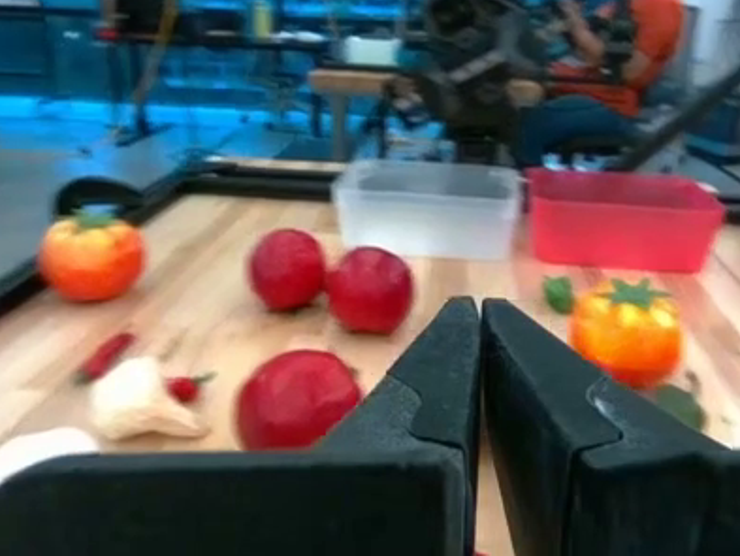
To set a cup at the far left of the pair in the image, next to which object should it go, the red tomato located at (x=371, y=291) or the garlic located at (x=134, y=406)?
the garlic
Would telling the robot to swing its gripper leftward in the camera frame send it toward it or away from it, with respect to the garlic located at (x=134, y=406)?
toward it
